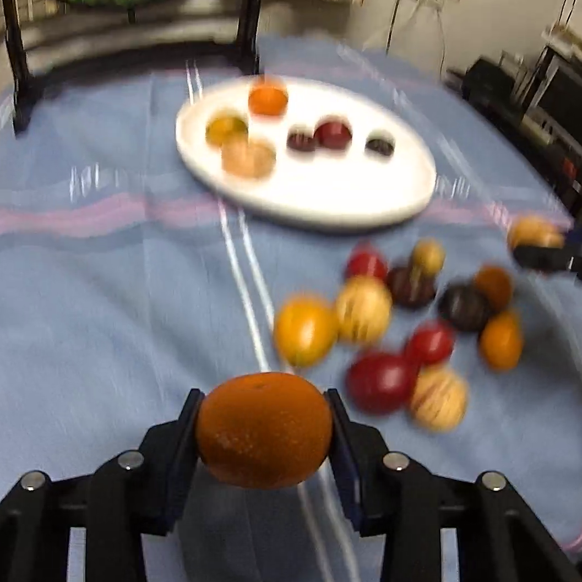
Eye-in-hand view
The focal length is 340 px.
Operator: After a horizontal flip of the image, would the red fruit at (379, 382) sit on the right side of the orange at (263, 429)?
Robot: No.
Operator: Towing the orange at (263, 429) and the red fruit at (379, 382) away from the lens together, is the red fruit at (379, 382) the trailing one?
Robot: No.
